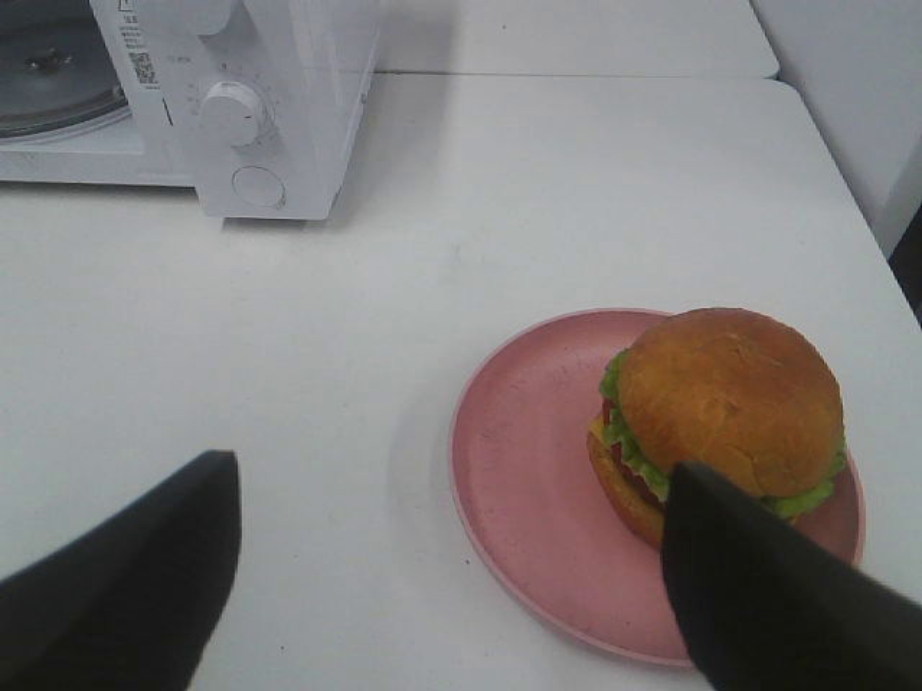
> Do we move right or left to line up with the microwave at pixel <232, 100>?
left
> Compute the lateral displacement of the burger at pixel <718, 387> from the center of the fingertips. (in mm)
right by 105
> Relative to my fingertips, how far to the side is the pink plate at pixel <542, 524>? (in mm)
right by 39
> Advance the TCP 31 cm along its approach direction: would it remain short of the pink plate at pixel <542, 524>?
no
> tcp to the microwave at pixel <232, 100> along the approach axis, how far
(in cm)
35.2
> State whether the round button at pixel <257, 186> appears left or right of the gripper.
left
